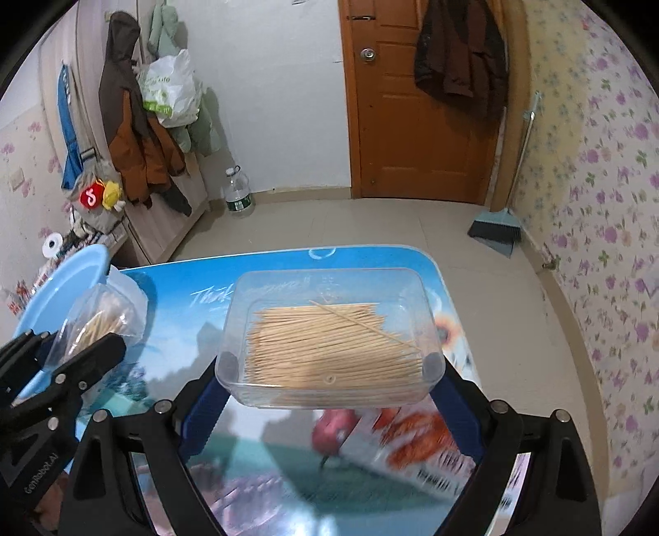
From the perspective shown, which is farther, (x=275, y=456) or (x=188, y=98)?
(x=188, y=98)

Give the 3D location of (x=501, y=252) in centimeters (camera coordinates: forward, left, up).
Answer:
(110.6, -90.8, 16.2)

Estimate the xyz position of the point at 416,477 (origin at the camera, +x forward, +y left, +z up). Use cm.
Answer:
(13.5, -6.2, -14.2)

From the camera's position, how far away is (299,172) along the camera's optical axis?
1.45m

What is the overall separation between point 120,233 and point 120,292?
3.614 feet

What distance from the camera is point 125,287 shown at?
0.12m

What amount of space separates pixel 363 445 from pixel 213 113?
1.67 metres

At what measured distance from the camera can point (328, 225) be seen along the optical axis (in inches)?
53.70

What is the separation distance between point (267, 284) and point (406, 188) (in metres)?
1.52

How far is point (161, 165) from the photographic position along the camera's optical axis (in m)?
0.83

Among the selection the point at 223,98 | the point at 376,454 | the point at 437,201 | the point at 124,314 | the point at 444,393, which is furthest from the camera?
the point at 437,201

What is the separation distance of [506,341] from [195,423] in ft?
3.40

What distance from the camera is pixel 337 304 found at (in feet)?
0.42

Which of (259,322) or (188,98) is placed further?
(188,98)

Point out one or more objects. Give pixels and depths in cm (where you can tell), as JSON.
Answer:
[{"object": "water bottle", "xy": [238, 194]}, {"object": "flat printed packet", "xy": [416, 437], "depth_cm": 15.4}]

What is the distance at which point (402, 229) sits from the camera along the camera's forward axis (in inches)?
50.99

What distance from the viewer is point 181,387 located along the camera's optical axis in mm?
203

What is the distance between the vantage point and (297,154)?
4.470ft
